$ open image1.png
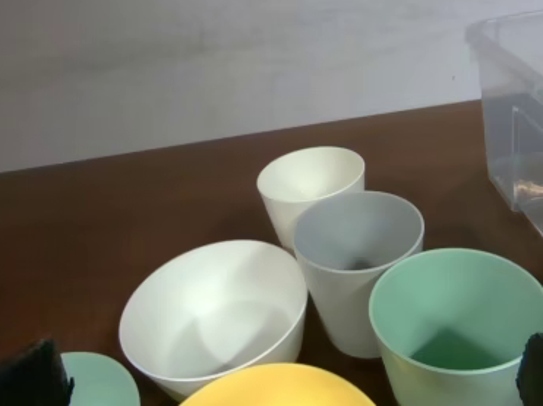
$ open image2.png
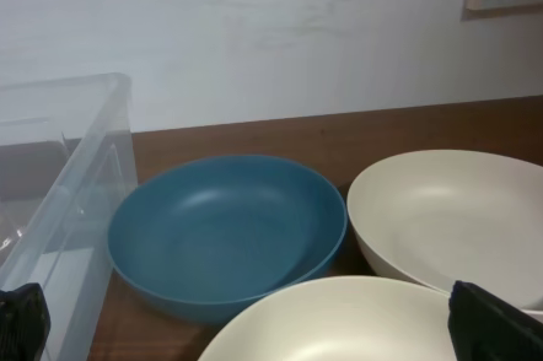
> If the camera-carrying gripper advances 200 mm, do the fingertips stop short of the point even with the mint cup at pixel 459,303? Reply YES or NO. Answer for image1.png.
NO.
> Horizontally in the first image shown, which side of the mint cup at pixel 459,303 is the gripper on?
Left.
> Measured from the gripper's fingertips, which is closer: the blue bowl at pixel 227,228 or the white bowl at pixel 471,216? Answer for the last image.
The blue bowl.
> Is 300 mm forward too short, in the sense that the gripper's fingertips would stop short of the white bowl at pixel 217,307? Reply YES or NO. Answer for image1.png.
NO.
